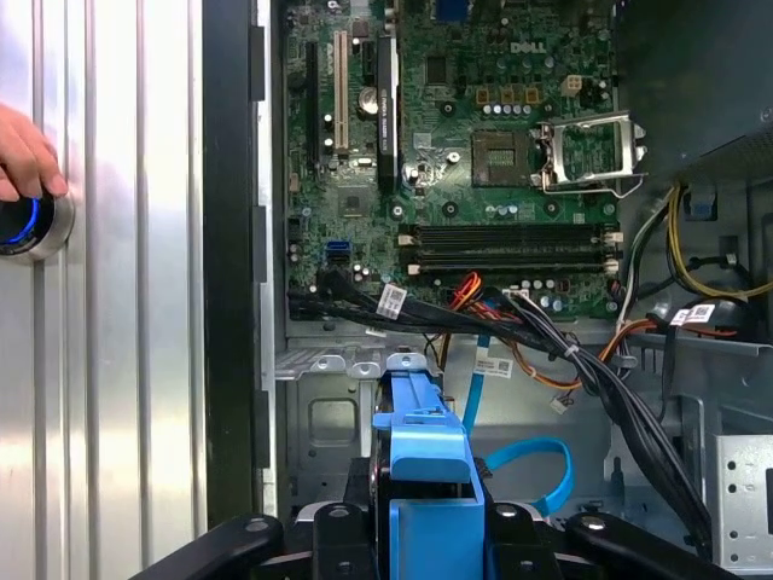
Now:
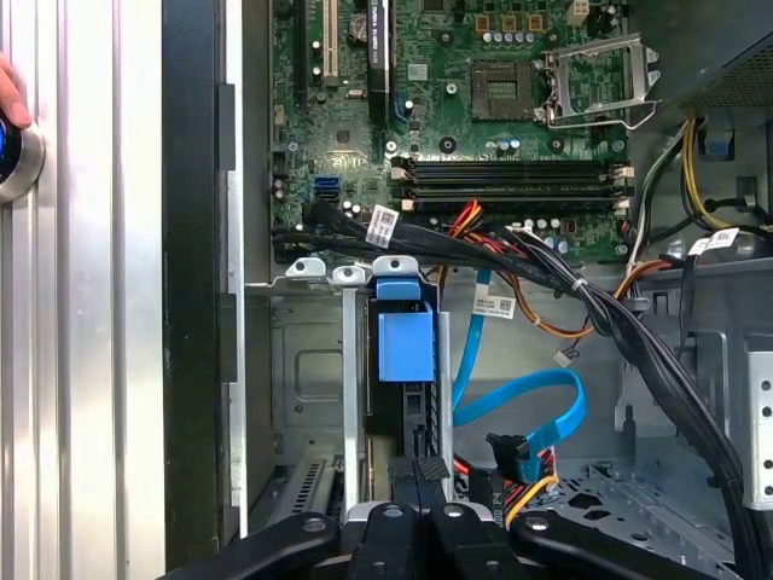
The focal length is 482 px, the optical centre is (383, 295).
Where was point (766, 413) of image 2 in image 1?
[732, 490]
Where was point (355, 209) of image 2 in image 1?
[365, 271]
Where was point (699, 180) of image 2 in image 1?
[684, 242]
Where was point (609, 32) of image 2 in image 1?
[600, 103]
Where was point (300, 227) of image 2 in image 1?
[313, 289]
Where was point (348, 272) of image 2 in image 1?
[365, 367]
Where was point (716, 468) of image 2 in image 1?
[692, 528]
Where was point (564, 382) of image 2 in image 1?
[555, 450]
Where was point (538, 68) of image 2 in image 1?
[534, 136]
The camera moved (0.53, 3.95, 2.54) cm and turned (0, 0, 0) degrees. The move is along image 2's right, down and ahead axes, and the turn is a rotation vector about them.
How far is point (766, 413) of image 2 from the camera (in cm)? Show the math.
Match in image 1: (732, 490)
Lens distortion: small
With the camera's turn undone = (732, 490) rotated by (0, 0, 0) degrees = (732, 490)
Shift in y = 490 - 413 = 77 px
Pixels from centre = 490 - 295 = 195 px
Depth = (focal length * move down - pixels from centre * move ahead) / shift = (482 * 3.95 - 195 * 2.54) / 77 = (1903.9 - 495.3) / 77 = 1408.6 / 77 = 18.3 cm
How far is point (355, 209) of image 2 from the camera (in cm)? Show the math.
Match in image 1: (365, 271)
Lens distortion: small
With the camera's turn undone = (365, 271) rotated by (0, 0, 0) degrees = (365, 271)
Shift in y = 271 - 209 = 62 px
Pixels from centre = 271 - 295 = -24 px
Depth = (focal length * move down - pixels from centre * move ahead) / shift = (482 * 3.95 - (-24) * 2.54) / 62 = (1903.9 - (-60.96)) / 62 = 1964.86 / 62 = 31.7 cm
